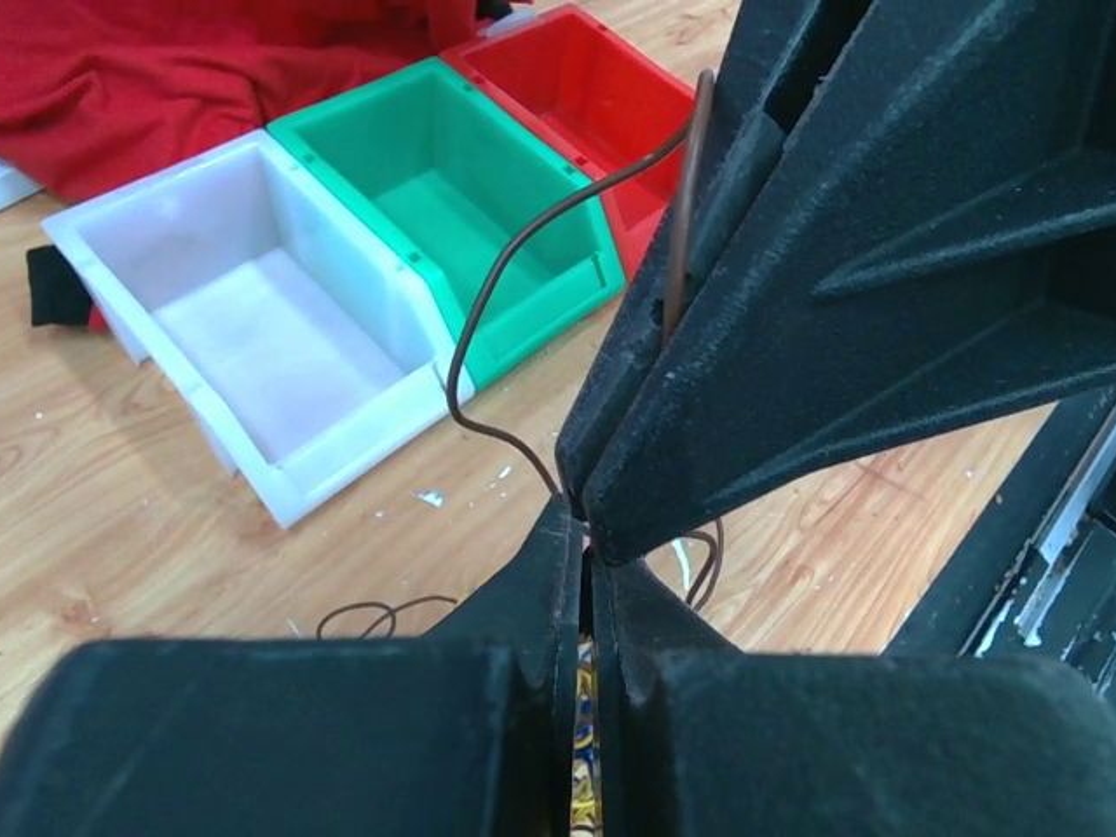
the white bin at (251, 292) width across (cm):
12
